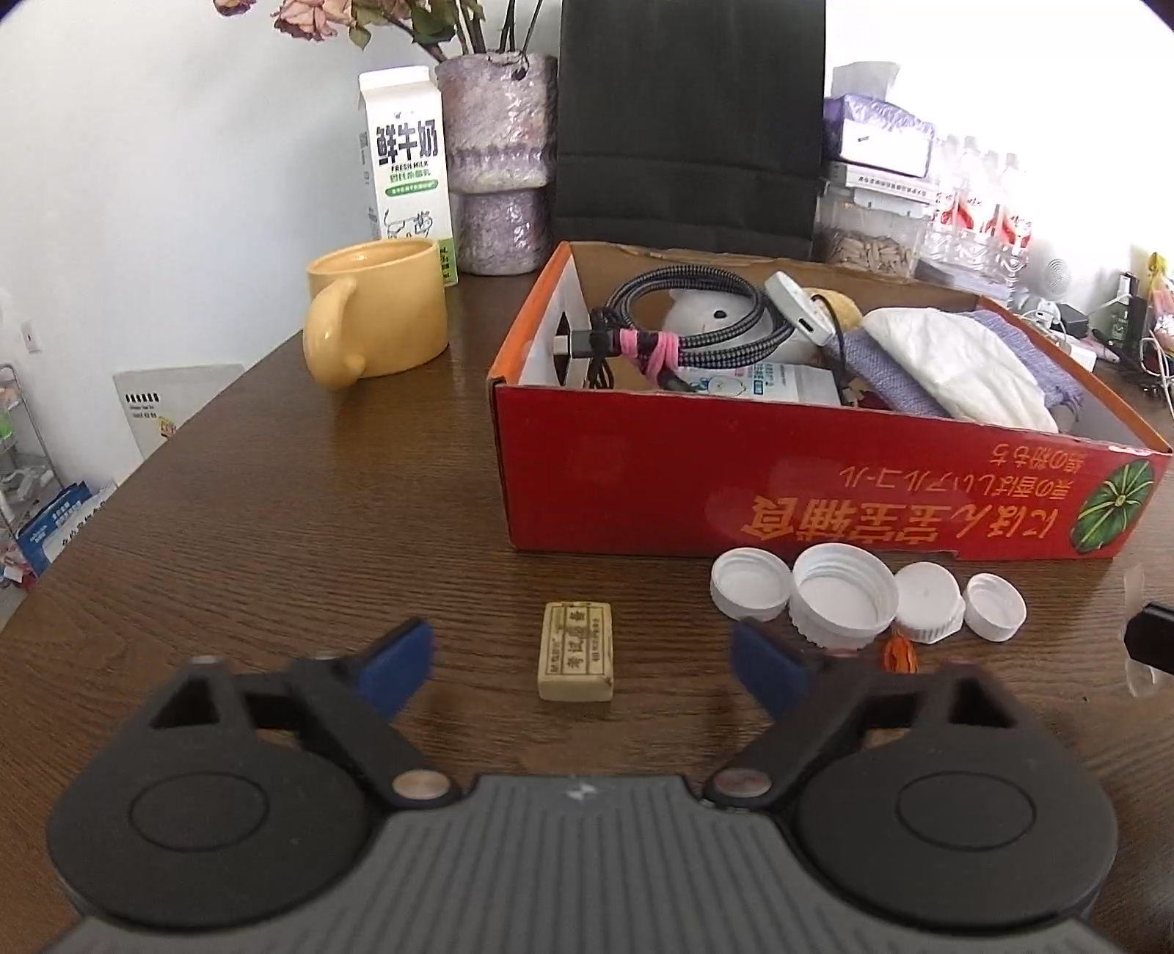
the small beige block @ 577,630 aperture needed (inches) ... 0.8
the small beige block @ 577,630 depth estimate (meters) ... 0.166
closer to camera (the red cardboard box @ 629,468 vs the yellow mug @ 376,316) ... red cardboard box
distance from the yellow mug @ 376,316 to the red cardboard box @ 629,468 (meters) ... 0.226
